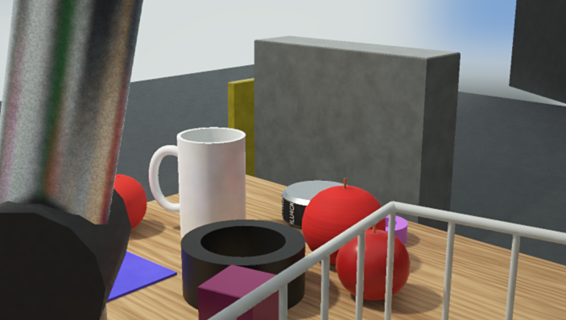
lens-to-spot at pixel (146, 261) distance:
29 inches
closer to camera (the mug at (205, 176) vs the spot at pixel (378, 66)):
The mug at (205, 176)
distance camera to the spot at pixel (266, 252):
28 inches
the spot at pixel (114, 260) distance from lens:
18 inches
the spot at pixel (314, 156) distance from viewpoint:
102 inches
d(the spot at pixel (114, 260), the mug at (205, 176)):
12 inches
direct distance the spot at pixel (146, 261)–the spot at pixel (314, 156):
73 inches
